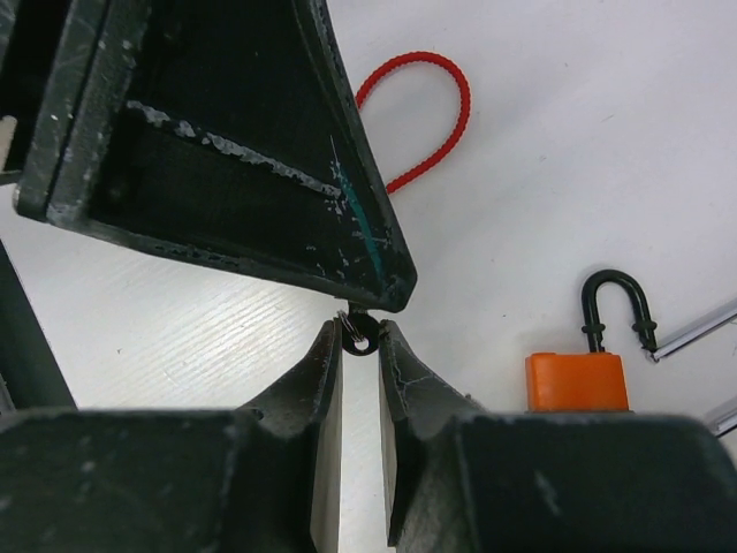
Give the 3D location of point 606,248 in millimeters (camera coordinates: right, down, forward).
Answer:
(122, -15, 228)

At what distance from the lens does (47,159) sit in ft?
0.234

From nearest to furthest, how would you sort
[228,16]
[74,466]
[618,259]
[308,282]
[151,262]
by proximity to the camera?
[74,466]
[228,16]
[308,282]
[618,259]
[151,262]

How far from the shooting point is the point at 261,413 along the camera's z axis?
0.246 ft

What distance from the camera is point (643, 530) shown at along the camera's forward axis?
0.030m

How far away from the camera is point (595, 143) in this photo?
0.239 metres

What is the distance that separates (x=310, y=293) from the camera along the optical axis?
0.236 metres

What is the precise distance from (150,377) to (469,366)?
16.5cm

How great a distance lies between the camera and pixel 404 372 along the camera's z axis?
0.321 feet

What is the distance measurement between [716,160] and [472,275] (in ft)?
0.466

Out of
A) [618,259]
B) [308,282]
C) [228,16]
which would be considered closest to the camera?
[228,16]

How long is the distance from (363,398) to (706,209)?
0.656 ft

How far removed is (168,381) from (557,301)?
0.204m

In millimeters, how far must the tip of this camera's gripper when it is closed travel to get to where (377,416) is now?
89

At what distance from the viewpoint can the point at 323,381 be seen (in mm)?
92

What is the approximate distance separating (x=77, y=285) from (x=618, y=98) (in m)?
0.315

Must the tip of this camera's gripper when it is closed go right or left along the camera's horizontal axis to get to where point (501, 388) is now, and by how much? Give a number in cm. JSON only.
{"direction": "right", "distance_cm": 6.7}

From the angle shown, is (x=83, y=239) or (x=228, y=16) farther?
(x=83, y=239)

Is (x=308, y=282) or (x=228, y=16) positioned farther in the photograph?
(x=308, y=282)

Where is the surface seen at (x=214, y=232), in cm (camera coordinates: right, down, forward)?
(-3.3, -1.0, 9.7)

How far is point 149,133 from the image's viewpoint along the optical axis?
0.085 m

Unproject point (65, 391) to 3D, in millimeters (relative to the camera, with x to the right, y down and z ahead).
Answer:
(-162, 60, 238)

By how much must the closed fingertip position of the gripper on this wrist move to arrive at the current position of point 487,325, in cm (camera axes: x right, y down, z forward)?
(6.2, 0.7, 7.6)

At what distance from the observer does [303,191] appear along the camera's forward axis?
10.3cm

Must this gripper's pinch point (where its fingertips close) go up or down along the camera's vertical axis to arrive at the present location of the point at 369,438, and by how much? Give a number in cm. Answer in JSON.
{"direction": "down", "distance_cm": 6.2}

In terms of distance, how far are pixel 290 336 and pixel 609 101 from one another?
21.4 centimetres
